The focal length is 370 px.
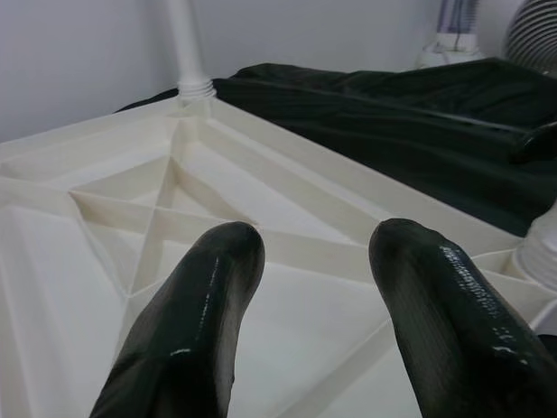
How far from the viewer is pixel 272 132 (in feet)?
1.279

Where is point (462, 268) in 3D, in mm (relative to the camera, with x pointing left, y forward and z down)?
(-34, 69, 11)

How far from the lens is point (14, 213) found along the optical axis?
1.067ft

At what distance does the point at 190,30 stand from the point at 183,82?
0.067m

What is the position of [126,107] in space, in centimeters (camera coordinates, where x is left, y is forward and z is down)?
(20.1, 48.9, -13.4)

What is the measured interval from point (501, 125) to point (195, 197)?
0.376m

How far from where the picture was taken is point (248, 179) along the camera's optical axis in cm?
37.5

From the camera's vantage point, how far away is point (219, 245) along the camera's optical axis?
79 millimetres

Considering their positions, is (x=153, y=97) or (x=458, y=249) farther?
(x=153, y=97)

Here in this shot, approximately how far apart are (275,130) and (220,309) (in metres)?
0.336

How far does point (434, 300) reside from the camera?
0.066 meters

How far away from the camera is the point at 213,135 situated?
0.441m

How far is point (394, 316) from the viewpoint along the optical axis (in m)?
0.084

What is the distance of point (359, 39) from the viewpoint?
80.2cm

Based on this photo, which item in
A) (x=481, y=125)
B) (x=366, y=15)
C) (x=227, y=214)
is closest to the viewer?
(x=227, y=214)

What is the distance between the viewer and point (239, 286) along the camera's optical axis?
79 millimetres

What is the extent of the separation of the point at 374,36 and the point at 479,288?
867 mm

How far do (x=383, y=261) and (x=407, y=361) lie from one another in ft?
0.079

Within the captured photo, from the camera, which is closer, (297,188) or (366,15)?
(297,188)

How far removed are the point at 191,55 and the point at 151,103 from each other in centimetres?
8.4

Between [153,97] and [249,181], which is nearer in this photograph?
[249,181]

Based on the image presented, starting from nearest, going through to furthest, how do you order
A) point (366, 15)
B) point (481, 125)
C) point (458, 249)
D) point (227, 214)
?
point (458, 249) < point (227, 214) < point (481, 125) < point (366, 15)

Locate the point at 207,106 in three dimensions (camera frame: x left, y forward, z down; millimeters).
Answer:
(94, 487, -135)
